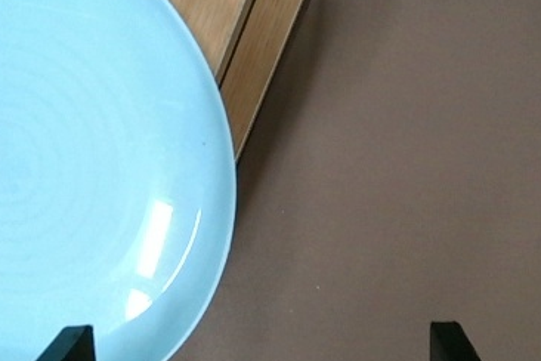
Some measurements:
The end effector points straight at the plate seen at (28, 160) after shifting 0.086m to the left and 0.042m up.
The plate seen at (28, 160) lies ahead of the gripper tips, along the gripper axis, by 0.046m.
